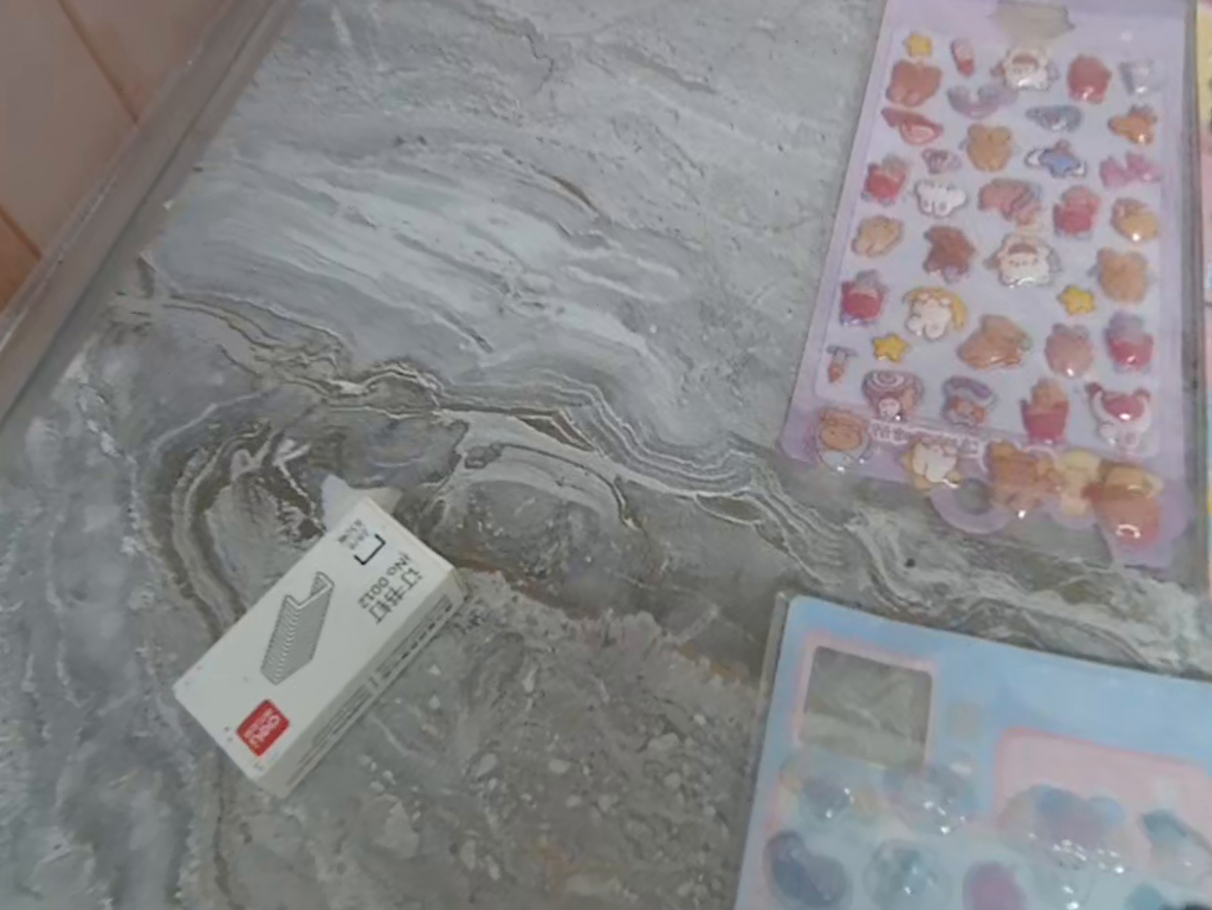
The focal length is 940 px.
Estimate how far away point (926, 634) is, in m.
0.206
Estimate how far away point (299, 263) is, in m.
0.281
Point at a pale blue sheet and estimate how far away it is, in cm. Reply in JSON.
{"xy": [973, 877], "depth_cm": 18.1}
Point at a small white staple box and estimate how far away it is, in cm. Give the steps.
Position in the image: (318, 650)
Edge pixels: (269, 591), (374, 696)
Apparent span = √((374 - 269)² + (696 - 591)²) = 148 px
Actual span ≈ 3.3 cm
Distance from the camera = focal length · actual span / apparent span = 940 · 3.3 / 148 = 21.0 cm
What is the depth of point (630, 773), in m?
0.196
